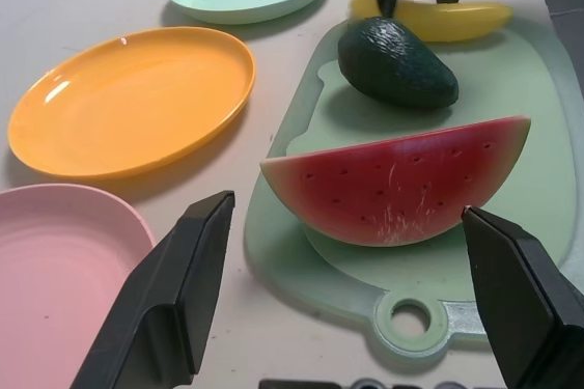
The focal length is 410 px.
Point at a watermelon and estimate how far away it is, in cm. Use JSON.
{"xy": [396, 190], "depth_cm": 18.1}
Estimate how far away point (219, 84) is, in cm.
31.6
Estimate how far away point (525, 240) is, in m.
0.10
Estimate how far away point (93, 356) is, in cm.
6.7
